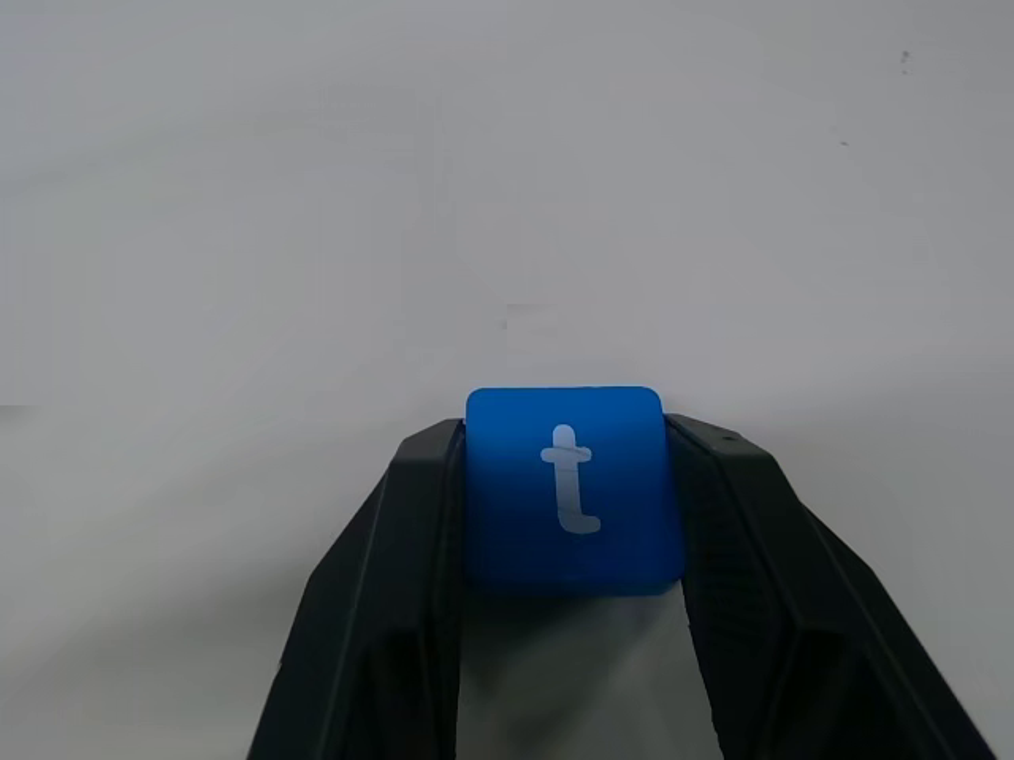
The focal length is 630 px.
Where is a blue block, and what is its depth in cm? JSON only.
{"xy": [572, 513], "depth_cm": 8.6}
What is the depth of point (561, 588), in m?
0.084
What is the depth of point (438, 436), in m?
0.089
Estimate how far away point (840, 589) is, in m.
0.062
